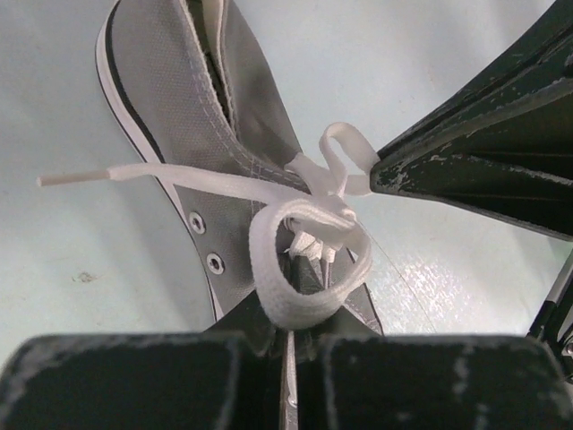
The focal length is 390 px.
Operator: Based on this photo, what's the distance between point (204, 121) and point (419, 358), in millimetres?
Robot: 106 millimetres
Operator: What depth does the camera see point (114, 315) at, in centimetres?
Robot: 16.9 centimetres
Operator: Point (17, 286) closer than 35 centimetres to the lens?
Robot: yep
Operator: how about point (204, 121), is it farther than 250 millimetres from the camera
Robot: nope
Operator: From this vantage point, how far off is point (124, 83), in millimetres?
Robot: 135 millimetres
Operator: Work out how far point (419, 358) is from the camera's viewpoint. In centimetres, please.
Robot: 3.2 centimetres
